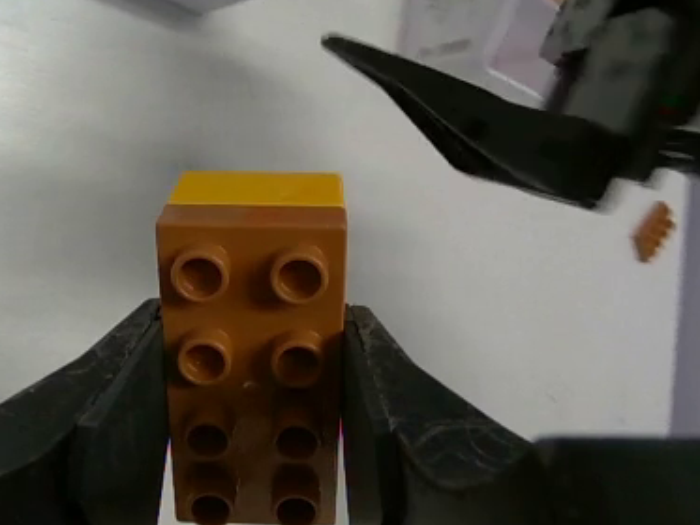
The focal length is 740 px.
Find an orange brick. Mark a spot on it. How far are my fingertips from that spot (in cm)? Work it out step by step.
Where the fingertips would meet: at (257, 320), depth ≈ 14.9 cm
Orange brick: at (250, 244), depth ≈ 12.4 cm
Ahead = object depth - fingertip depth = 12.4 - 14.9 = -2.5 cm
Right of the fingertips ≈ 0.0 cm
Down from the fingertips ≈ -1.6 cm
Straight-line distance = sqrt(ahead^2 + right^2 + down^2) = sqrt((-2.5)^2 + 0.0^2 + (-1.6)^2) = 3.0 cm
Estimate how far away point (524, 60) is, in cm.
52.0
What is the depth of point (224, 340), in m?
0.129
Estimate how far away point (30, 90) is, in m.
0.339
